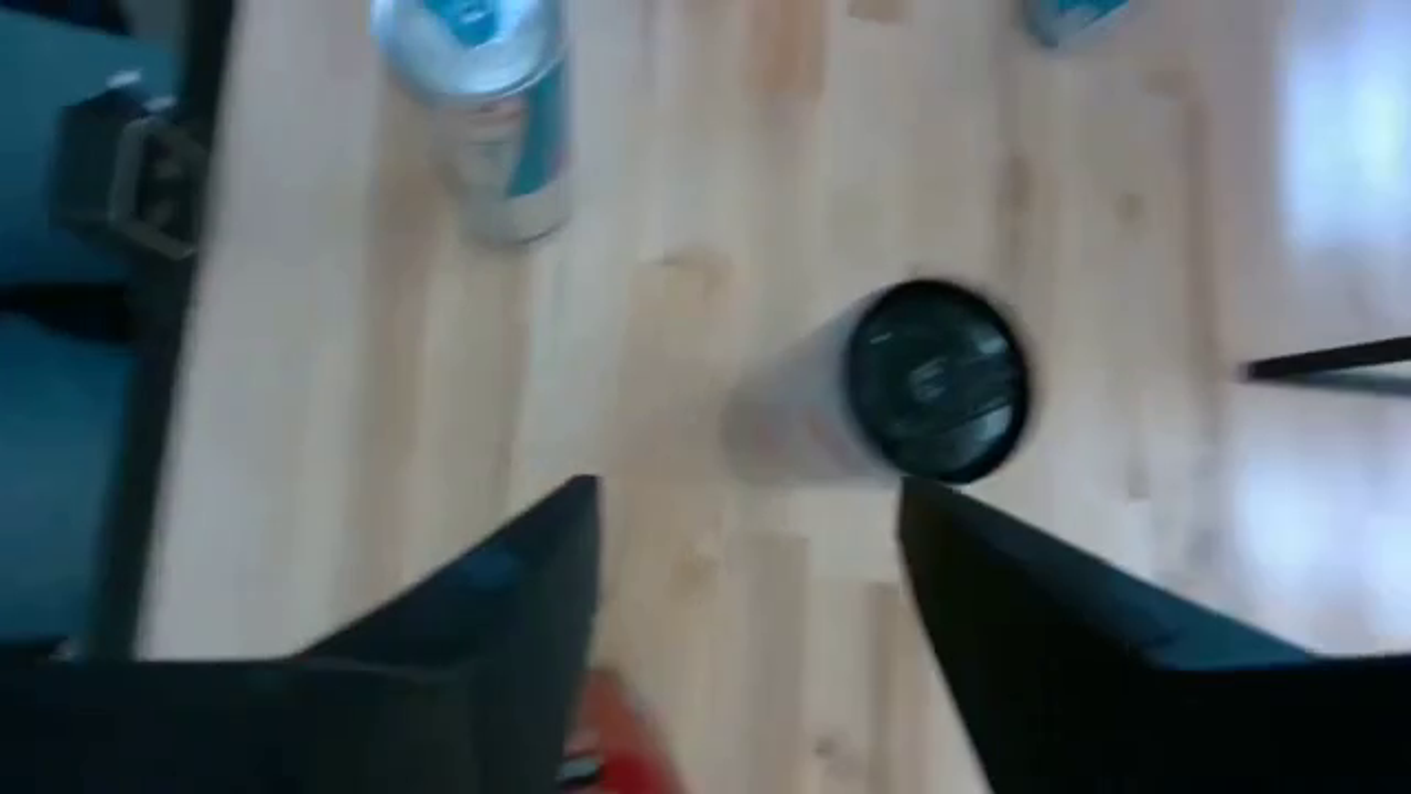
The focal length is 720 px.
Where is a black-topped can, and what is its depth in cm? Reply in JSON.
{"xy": [894, 398], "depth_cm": 18.1}
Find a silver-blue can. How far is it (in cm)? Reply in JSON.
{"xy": [477, 51], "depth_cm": 19.8}
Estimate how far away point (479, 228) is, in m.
0.30
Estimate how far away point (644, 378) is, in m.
0.33
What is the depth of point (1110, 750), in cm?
6.2
